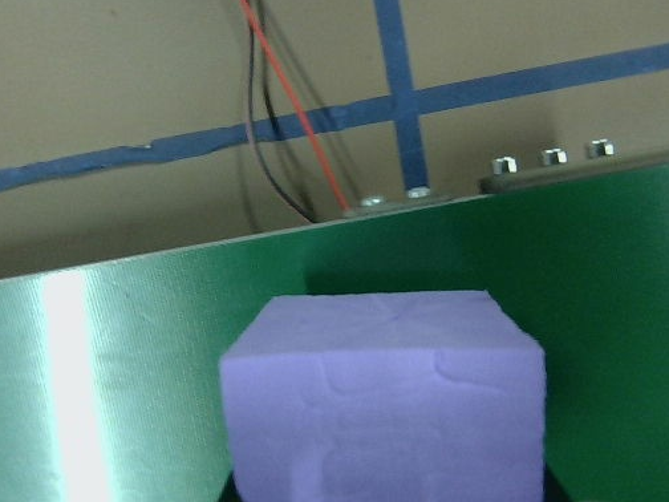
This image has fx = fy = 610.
Let me know the depth of the point at <226, 457>.
Seen from the camera, the point at <226, 457> lies at a depth of 195 millimetres.

Please report the distance between the lens and the point at <151, 231>.
The camera's distance to the point at <151, 231> comes out to 266 millimetres.

Need depth of the point at <43, 426> from the camera.
The point at <43, 426> has a depth from the camera of 200 millimetres.

